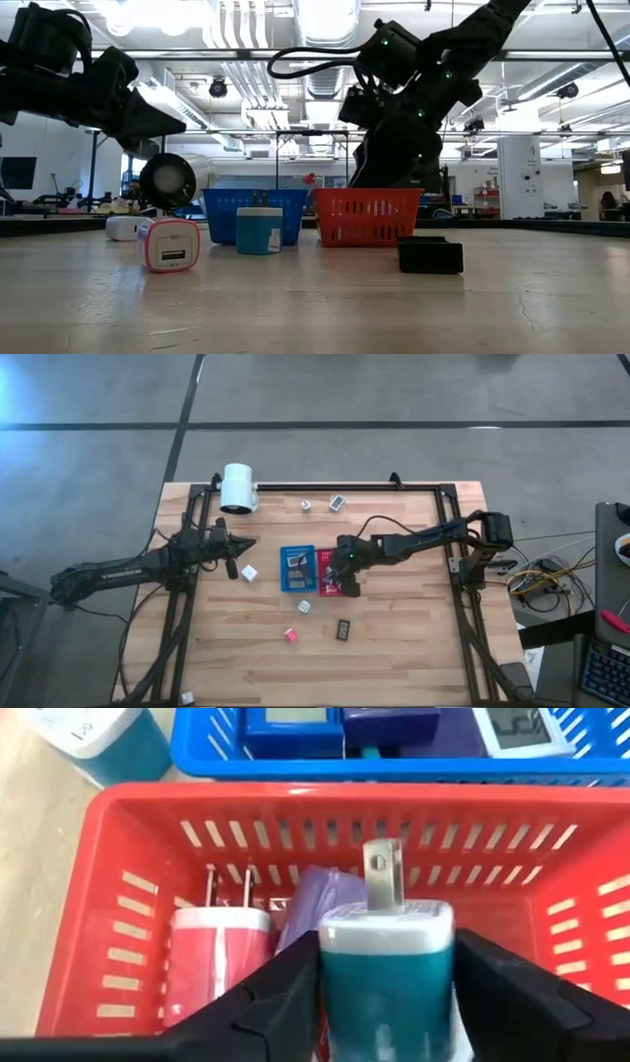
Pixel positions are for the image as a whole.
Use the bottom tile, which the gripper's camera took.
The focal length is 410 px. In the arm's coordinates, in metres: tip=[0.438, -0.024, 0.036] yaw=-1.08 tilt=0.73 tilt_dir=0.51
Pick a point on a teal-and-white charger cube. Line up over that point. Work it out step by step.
Teal-and-white charger cube: pixel (386, 979)
Spot straight below the gripper: (396, 951)
Gap right in the image ≈ -0.004 m
Gap up in the image ≈ -0.010 m
Image right, in the arm's axes = (cos(yaw), sin(yaw)) = (cos(-1.08), sin(-1.08)) = (0.471, -0.882)
Image up, in the arm's axes = (-sin(yaw), cos(yaw)) = (0.882, 0.471)
Move = gap right × image right + gap up × image up = -0.004 × (0.471, -0.882) + (-0.010) × (0.882, 0.471) = (-0.011, -0.001) m
Target = tip + move = (0.438, -0.024) + (-0.011, -0.001) = (0.427, -0.025) m
Distance to move = √((-0.011)² + (-0.001)²) = 0.011 m
Lined up to begin with (within 0.02 m)? 0.011 < 0.02, so yes
